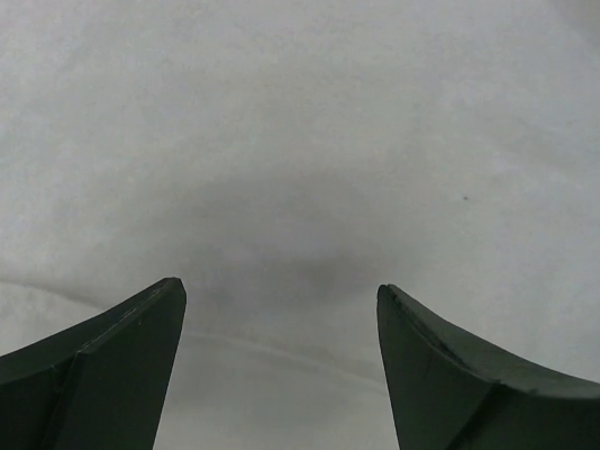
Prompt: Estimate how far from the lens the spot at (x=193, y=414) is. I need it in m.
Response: Approximately 0.208 meters

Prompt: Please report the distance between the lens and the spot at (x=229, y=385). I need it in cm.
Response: Approximately 21.2 centimeters

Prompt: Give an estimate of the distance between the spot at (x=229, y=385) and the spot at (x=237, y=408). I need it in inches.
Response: Approximately 0.5 inches

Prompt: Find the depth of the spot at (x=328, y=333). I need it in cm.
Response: Approximately 22.2 centimeters

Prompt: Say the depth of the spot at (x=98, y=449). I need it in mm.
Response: Approximately 86 millimeters

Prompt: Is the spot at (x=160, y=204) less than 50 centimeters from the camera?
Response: Yes

